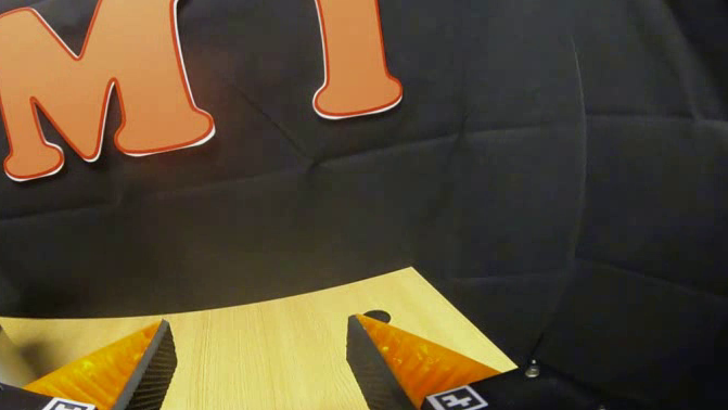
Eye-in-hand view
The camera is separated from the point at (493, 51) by 80.3 cm.
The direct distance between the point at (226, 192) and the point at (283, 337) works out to 34.3 cm.
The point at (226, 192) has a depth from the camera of 59.7 cm.
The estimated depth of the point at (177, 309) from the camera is 64.0 cm.
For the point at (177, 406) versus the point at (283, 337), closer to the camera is the point at (177, 406).
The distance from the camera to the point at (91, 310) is 53.9 cm.
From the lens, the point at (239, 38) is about 50.7 cm away.
